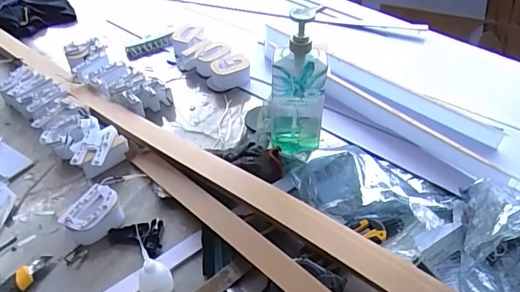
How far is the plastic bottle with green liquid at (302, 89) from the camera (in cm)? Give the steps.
Edges: (304, 7), (292, 154)
True size ≈ 25.2 cm
Size in pixels = √((304 - 292)² + (154 - 7)²) = 147 px
Focal length ≈ 430 px
Depth = focal length · true size / size in pixels = 430 · 25.2 / 147 = 73.7 cm
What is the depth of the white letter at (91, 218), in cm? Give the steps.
Edges: (68, 237), (116, 193)
True size ≈ 10.3 cm
Size in pixels = √((116 - 68)² + (237 - 193)²) = 65 px
Depth = focal length · true size / size in pixels = 430 · 10.3 / 65 = 68.1 cm
